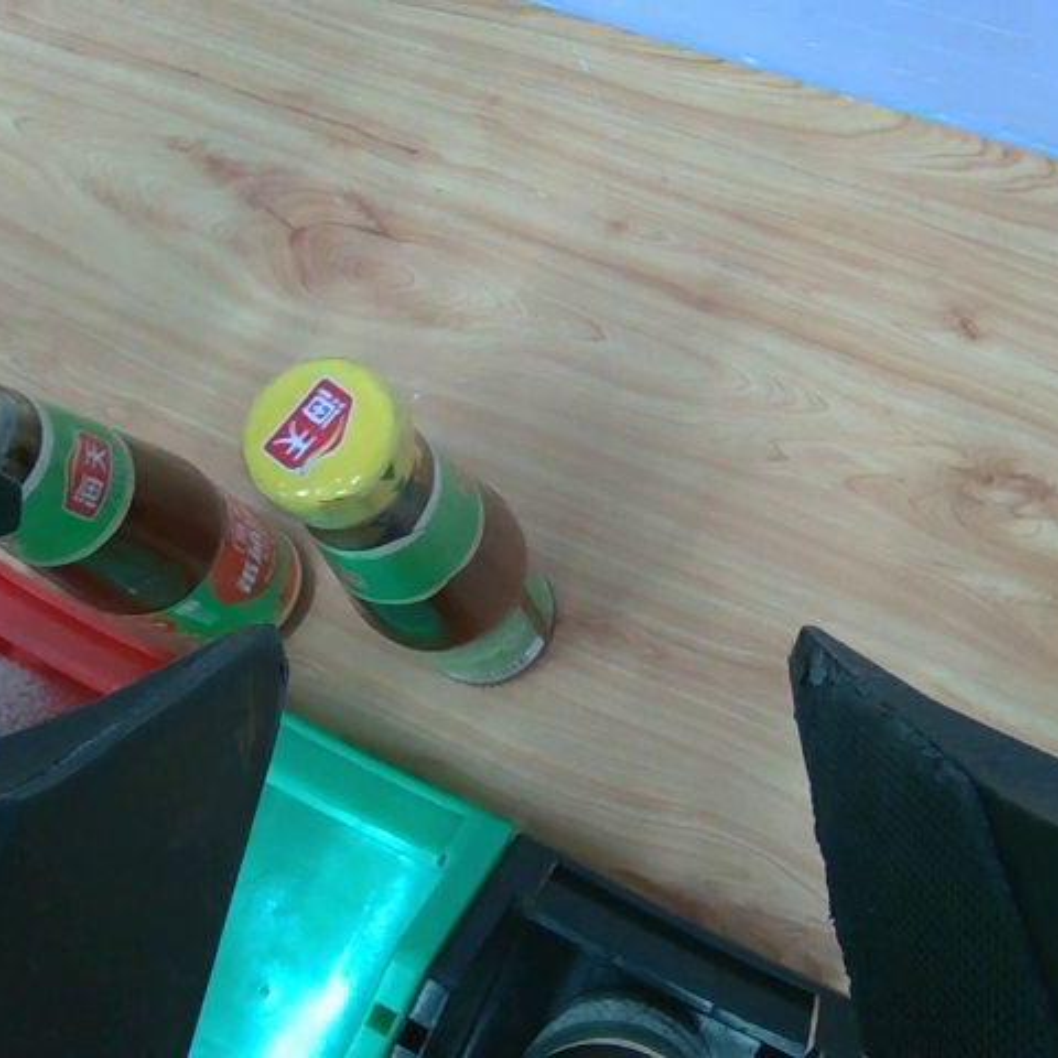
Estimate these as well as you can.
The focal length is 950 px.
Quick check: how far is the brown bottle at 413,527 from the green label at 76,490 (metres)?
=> 0.095 m
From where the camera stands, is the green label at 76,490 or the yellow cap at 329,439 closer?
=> the yellow cap
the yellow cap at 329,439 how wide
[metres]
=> 0.033 m
